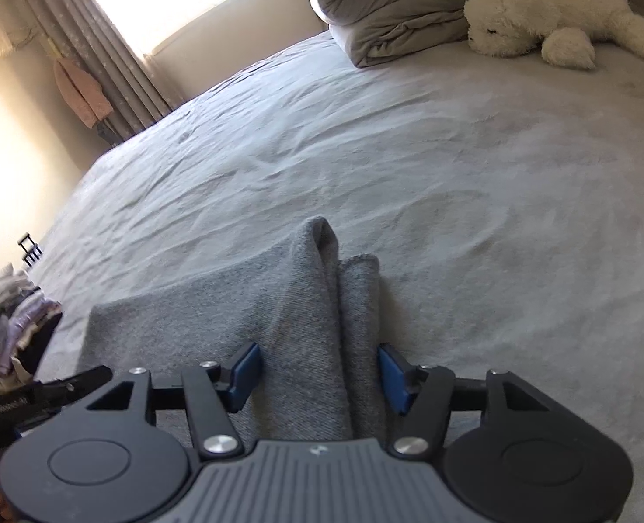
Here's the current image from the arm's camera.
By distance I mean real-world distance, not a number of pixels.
range the point at (552, 393) to the point at (72, 210): 1.44 m
the point at (262, 27) z-depth: 1.84 m
lens-to-point at (117, 320) distance: 0.24 m
